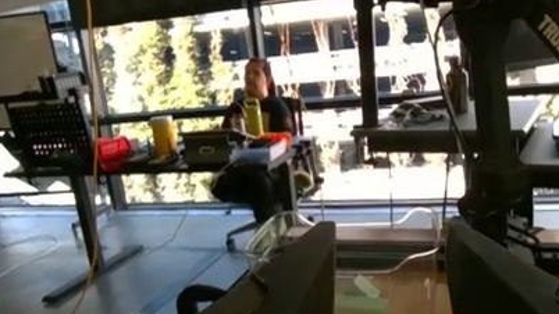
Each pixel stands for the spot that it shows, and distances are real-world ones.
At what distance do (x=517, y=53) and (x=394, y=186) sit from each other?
2.268 m

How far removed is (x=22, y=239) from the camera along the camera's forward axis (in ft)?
12.902

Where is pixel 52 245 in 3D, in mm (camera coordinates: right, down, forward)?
(-1728, 684, 3731)

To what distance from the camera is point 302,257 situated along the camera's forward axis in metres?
0.082

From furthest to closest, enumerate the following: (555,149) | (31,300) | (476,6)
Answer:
(31,300), (555,149), (476,6)

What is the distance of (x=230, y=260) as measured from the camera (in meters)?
2.954

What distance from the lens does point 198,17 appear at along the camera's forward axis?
11.864ft

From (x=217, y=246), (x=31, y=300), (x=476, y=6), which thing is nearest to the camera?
(x=476, y=6)

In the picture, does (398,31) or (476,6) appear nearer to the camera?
(476,6)

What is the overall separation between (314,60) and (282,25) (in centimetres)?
35.7

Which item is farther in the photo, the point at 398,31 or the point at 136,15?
the point at 136,15

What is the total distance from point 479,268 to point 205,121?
12.225 feet

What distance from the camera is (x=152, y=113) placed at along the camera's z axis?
12.768 ft

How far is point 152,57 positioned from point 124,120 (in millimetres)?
587

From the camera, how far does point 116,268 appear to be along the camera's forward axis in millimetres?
3092

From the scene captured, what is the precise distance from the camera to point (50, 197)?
13.738ft

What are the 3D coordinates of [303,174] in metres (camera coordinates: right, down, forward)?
(0.166, 0.113, 2.921)

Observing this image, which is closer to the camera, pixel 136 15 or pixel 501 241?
pixel 501 241

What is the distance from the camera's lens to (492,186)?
0.622m

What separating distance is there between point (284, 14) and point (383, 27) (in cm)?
77.8

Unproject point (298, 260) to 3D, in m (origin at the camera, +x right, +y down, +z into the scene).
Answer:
(0.004, 0.019, 0.082)

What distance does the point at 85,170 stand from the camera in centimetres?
237.6

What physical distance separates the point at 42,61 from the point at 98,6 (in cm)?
61.5
